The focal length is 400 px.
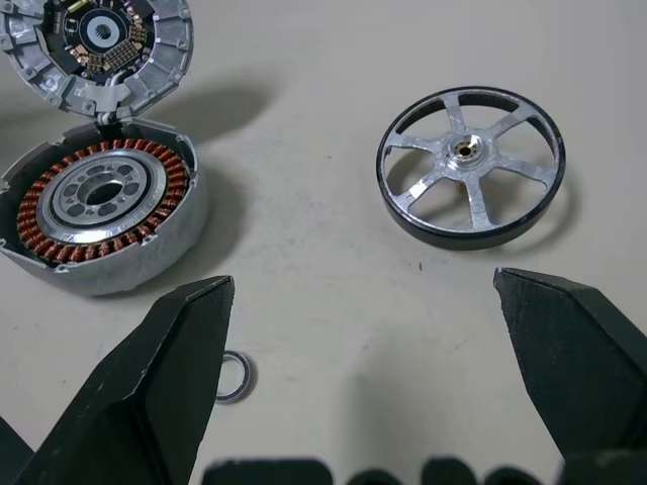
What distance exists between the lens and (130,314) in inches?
6.77

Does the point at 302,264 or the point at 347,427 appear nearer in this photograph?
the point at 347,427

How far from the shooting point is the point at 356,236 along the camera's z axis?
0.187 meters

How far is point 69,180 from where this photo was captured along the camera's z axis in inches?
7.52

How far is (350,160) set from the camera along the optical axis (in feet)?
0.702

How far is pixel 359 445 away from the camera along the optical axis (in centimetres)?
13.8

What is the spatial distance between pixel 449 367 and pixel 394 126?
0.364 ft

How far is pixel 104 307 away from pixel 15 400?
4.5 centimetres

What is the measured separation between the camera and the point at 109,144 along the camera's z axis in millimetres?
208

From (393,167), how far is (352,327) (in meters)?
0.091

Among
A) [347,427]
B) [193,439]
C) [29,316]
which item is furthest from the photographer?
[29,316]

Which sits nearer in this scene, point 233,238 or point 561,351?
point 561,351

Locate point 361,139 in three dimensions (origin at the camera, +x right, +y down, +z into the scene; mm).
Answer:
(23, -58, 222)

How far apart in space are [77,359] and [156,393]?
126 mm

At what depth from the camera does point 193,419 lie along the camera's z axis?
0.242 ft

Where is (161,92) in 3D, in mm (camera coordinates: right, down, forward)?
(-84, -81, 210)

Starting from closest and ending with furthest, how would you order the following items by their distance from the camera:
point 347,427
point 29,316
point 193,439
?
1. point 193,439
2. point 347,427
3. point 29,316

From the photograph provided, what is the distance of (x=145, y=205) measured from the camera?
7.08 inches

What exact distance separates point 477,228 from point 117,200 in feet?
0.526

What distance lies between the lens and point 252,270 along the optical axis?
7.13 inches

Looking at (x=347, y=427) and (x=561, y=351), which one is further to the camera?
(x=347, y=427)

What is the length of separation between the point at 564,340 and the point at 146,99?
21.5 centimetres

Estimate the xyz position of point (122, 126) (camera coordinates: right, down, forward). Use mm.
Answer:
(-103, -62, 209)
